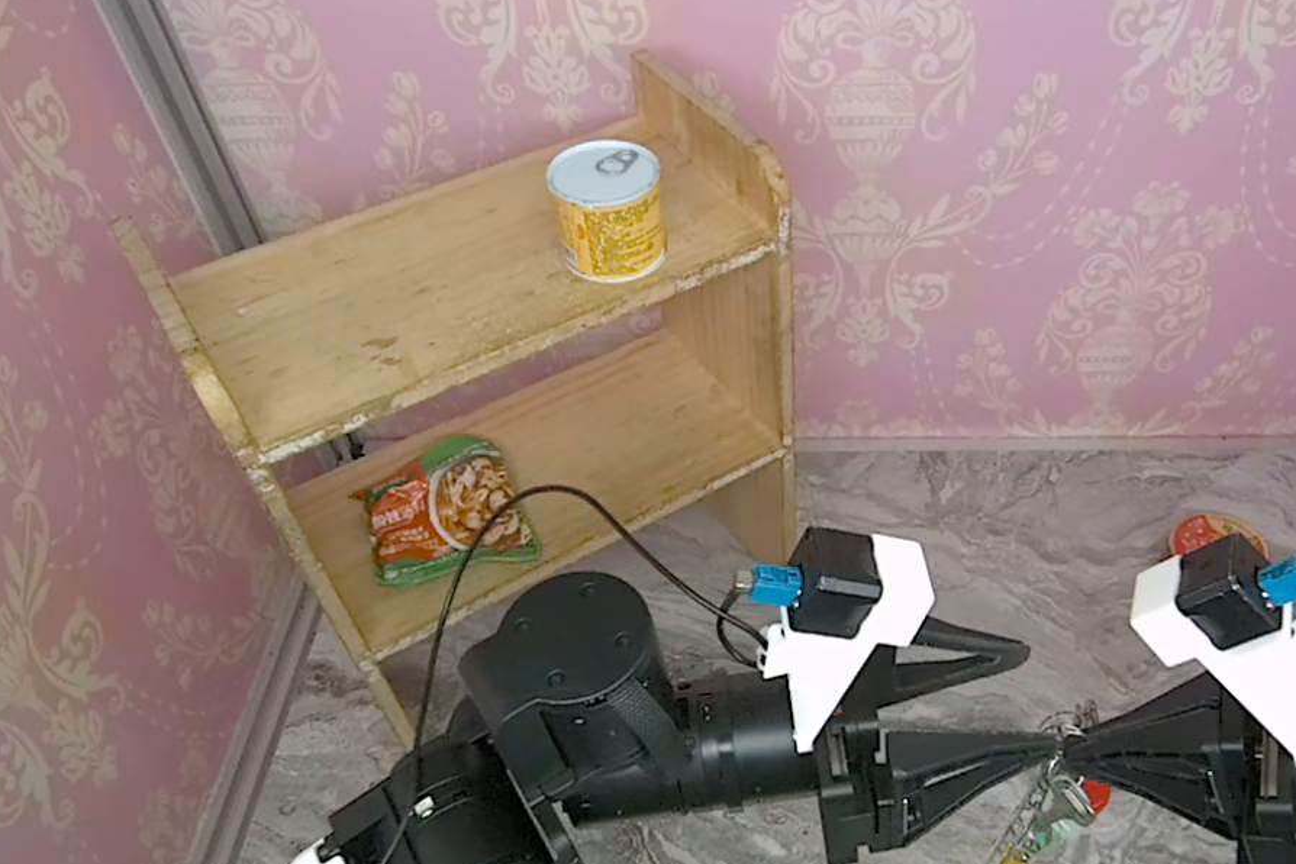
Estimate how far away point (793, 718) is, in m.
0.440
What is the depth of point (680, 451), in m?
0.938
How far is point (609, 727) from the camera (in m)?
0.391
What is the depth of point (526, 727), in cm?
37.9
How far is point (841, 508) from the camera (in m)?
1.189
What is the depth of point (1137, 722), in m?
0.473
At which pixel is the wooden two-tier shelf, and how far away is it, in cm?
(460, 396), 68.9 cm
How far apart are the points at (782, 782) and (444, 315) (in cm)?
43.8
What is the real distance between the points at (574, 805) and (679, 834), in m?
0.512
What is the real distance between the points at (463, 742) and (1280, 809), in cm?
32.8
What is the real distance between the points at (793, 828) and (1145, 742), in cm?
52.6
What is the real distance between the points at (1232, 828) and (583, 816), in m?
0.276
